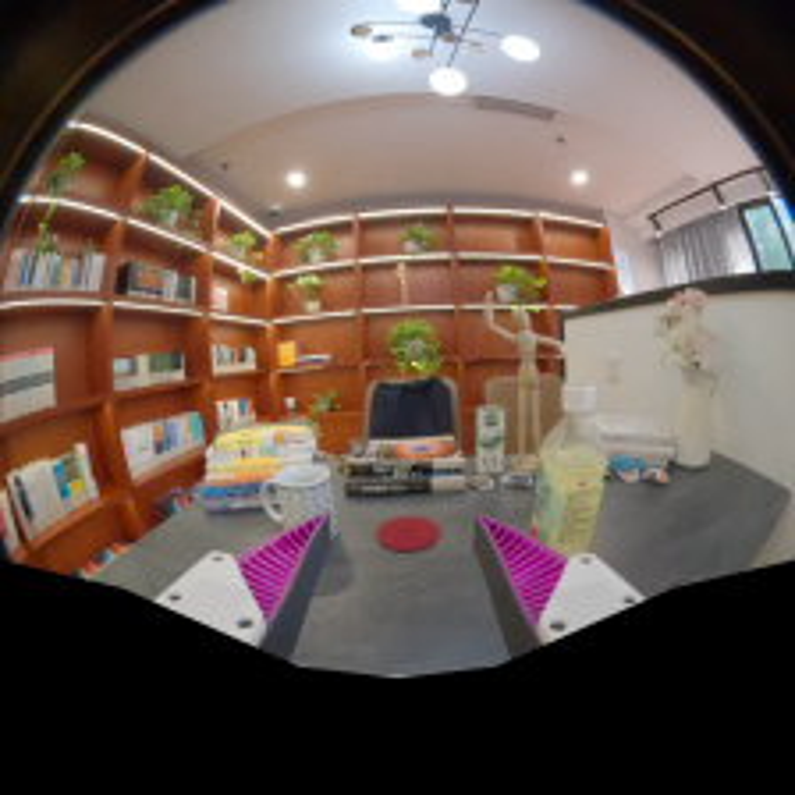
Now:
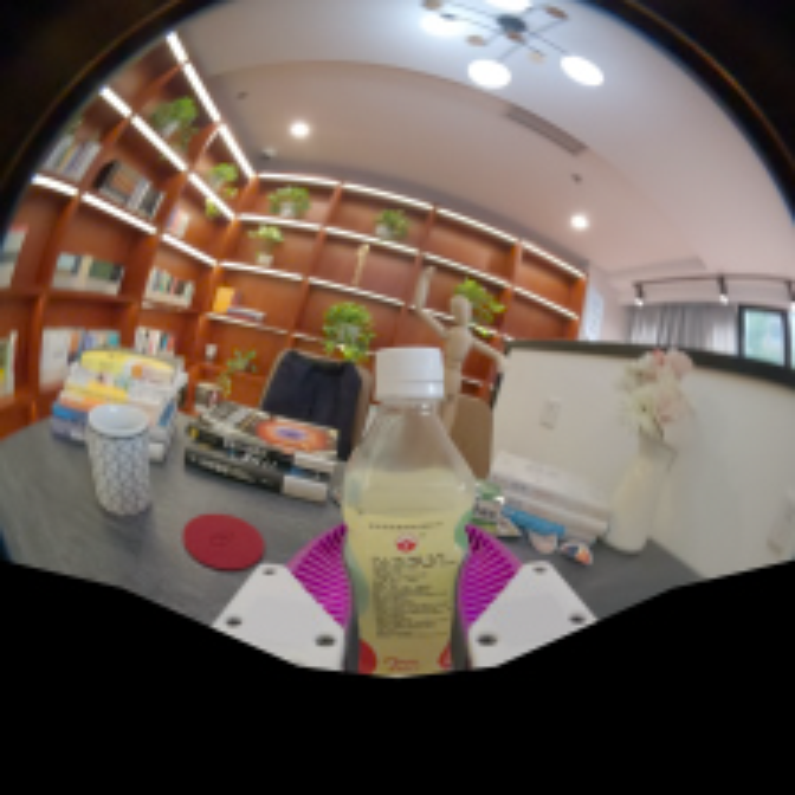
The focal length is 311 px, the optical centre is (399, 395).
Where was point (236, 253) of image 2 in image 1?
[283, 309]
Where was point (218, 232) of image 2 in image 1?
[259, 295]
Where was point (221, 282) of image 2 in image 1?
[279, 338]
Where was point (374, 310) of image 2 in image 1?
[431, 320]
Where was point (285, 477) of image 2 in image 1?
[432, 479]
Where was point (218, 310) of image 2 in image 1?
[285, 365]
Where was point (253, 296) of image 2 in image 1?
[314, 342]
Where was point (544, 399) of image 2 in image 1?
[605, 357]
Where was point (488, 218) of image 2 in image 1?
[500, 202]
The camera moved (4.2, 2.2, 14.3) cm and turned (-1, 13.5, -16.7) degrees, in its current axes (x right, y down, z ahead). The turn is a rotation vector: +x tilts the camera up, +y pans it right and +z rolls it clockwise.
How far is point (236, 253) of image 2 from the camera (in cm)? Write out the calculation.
Match in image 1: (283, 309)
Lens distortion: too large to triangulate
Depth by eye ≈ 219.9 cm
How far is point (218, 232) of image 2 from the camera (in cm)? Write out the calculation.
Match in image 1: (259, 295)
Lens distortion: too large to triangulate
Depth by eye ≈ 208.1 cm
